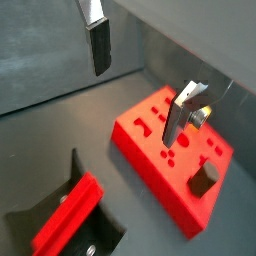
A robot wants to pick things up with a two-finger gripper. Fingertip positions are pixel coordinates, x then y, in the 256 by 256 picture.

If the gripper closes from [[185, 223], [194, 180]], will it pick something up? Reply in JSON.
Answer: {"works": false, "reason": "finger_hits_object"}

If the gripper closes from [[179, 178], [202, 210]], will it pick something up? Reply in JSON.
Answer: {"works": false, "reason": "misses"}

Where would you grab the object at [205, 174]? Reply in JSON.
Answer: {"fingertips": [[190, 167], [212, 197]]}

